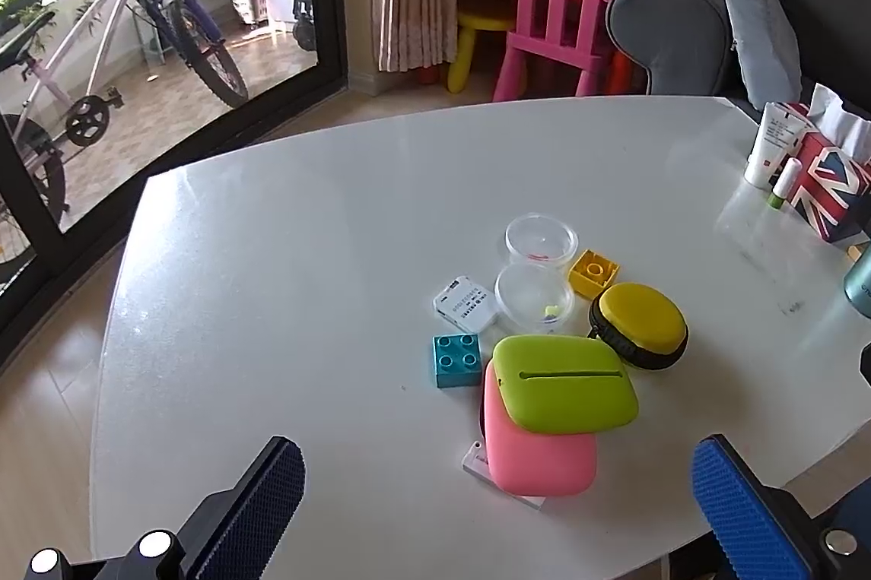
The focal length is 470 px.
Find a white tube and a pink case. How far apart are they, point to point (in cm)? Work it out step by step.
White tube: at (783, 126), depth ≈ 45.0 cm
Pink case: at (525, 462), depth ≈ 25.9 cm
Offset in the image plane ≈ 44.7 cm
Depth offset = 45.0 - 25.9 = 19.1 cm
Distance = √(offset in the image plane² + depth offset²) = √(44.7² + 19.1²) = 48.6 cm
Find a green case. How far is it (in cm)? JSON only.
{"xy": [559, 383], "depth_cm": 27.4}
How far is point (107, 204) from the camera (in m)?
0.937
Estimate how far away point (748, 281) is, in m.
0.414
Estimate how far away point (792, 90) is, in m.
0.619
